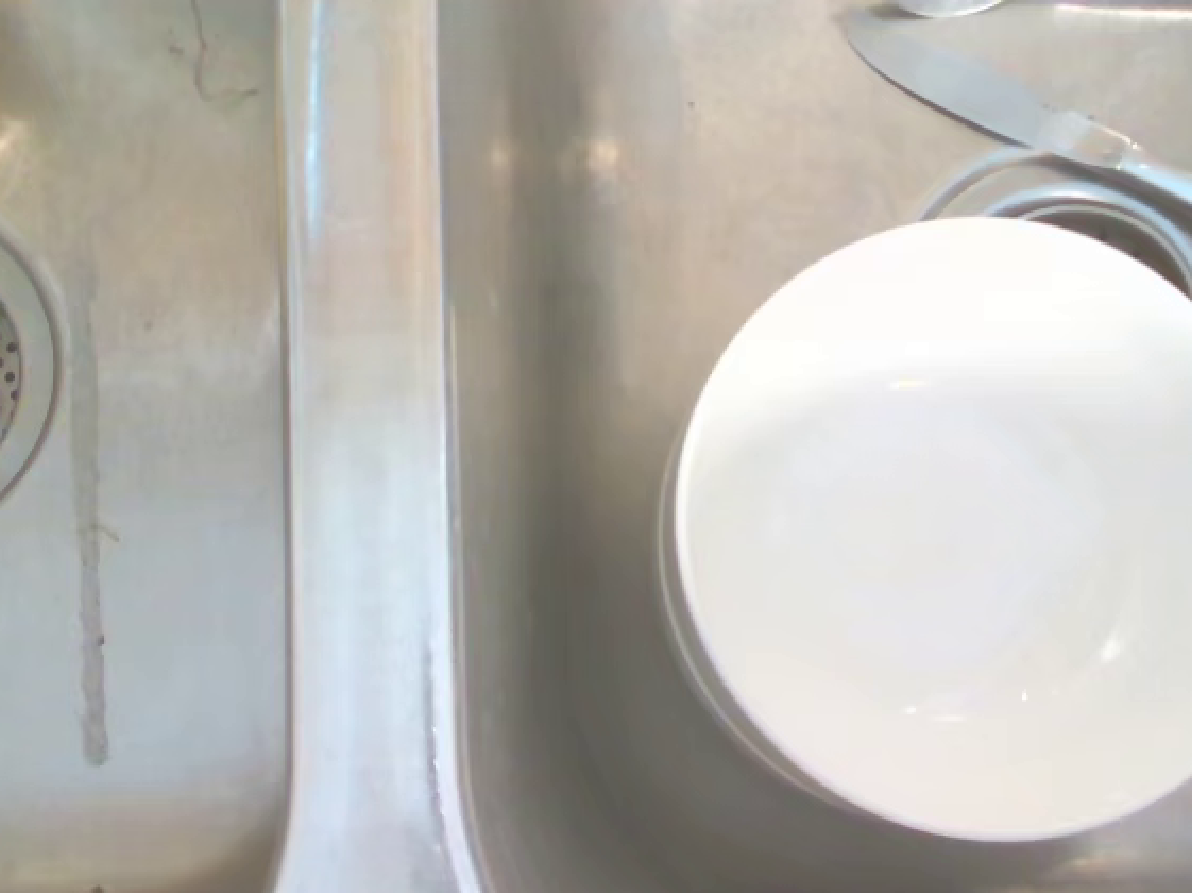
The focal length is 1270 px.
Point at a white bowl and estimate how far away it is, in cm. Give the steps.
Pixel: (967, 532)
Edge pixels: (962, 217), (962, 838)
Apparent span = 838 - 217 = 621 px
Real span: about 15.7 cm
Depth = focal length * real span / apparent span = 1270 * 15.7 / 621 = 32.1 cm
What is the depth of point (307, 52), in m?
0.229
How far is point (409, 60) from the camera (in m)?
0.229
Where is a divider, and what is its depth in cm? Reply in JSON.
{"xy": [364, 555], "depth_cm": 22.3}
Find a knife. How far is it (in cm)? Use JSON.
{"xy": [1023, 107], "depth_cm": 41.9}
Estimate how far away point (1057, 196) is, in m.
0.416
